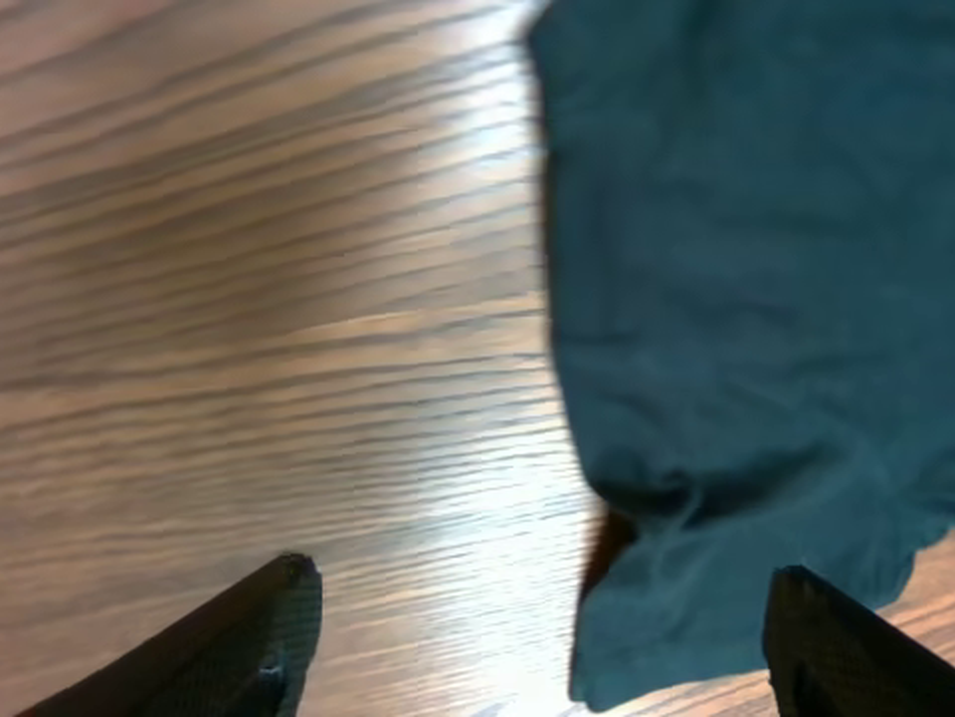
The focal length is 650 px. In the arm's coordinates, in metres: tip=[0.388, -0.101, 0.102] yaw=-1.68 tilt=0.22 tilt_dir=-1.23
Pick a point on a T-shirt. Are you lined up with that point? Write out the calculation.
T-shirt: at (866, 178)
Where the gripper would land: (473, 344)
Gap right in the image ≈ 0.124 m
Gap up in the image ≈ 0.049 m
Image right, in the arm's axes = (cos(yaw), sin(yaw)) = (cos(-1.68), sin(-1.68)) = (-0.109, -0.994)
Image up, in the arm's axes = (-sin(yaw), cos(yaw)) = (0.994, -0.109)
Move = gap right × image right + gap up × image up = 0.124 × (-0.109, -0.994) + 0.049 × (0.994, -0.109) = (0.035, -0.129) m
Target = tip + move = (0.388, -0.101) + (0.035, -0.129) = (0.423, -0.230) m
Length of the move = √(0.035² + (-0.129)²) = 0.134 m
Lined up (within 0.02 m)? 0.134 ≥ 0.02, so no
